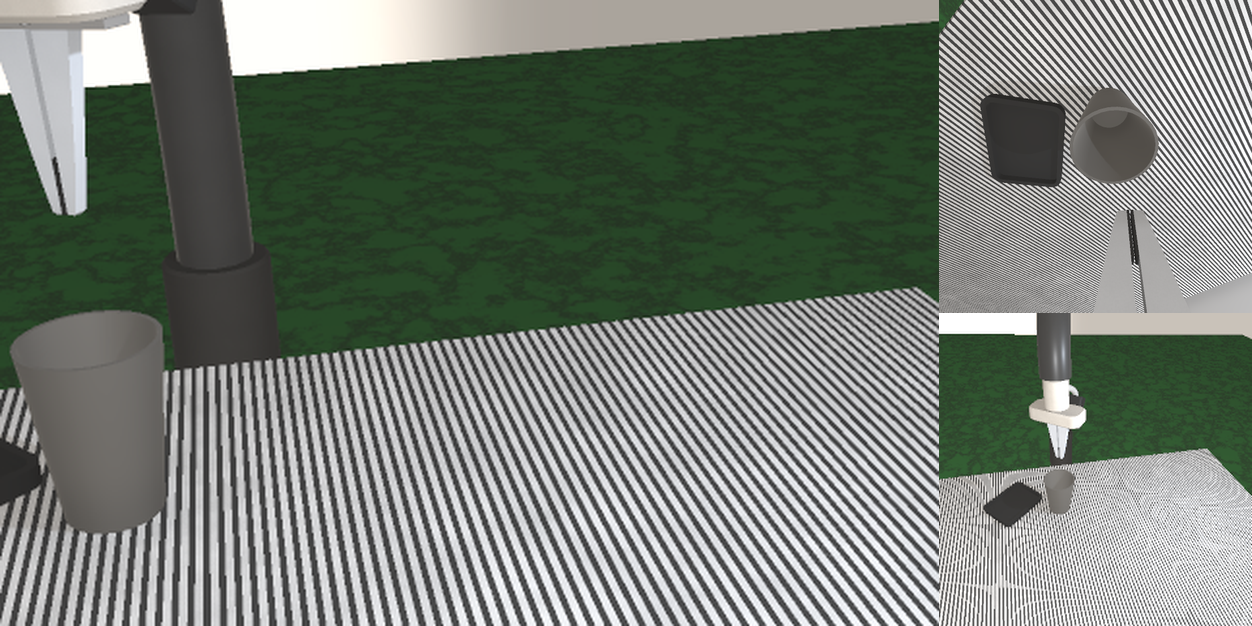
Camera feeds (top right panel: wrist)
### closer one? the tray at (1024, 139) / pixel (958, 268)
tray at (1024, 139)

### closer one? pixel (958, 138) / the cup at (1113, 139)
cup at (1113, 139)

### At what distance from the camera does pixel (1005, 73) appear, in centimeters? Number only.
25.7

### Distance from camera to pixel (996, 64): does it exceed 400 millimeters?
No.

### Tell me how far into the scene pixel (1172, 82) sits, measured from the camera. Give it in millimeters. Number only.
257

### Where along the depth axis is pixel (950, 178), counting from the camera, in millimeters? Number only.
346

